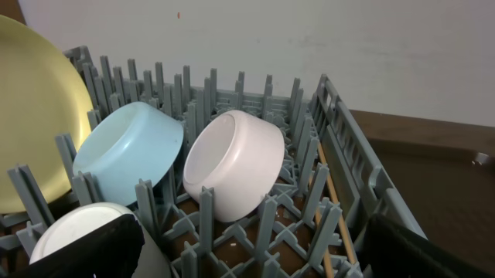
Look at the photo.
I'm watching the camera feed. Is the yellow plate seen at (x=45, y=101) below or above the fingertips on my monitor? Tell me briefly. In the photo, the yellow plate seen at (x=45, y=101) is above the fingertips.
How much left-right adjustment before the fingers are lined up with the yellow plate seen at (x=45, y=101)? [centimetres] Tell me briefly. Close to 23.4 cm to the left.
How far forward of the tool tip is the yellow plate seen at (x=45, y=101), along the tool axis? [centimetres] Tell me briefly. 20.3 cm ahead.
